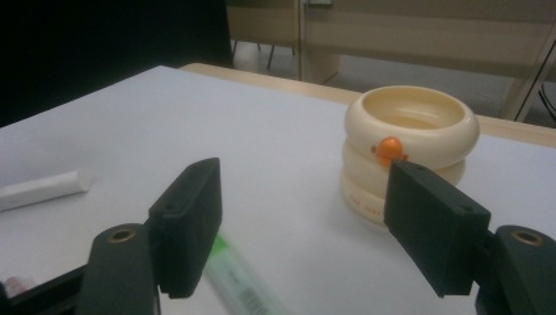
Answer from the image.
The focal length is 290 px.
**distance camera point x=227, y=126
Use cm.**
Roughly 42.1 cm from the viewpoint.

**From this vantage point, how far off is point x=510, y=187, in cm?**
28.7 cm from the camera.

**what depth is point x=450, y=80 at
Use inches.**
Its depth is about 83.8 in.

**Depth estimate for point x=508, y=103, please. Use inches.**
63.2 in, roughly.

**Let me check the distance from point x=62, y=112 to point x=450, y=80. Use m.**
Straight line: 2.392 m.

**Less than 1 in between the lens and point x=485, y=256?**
No.

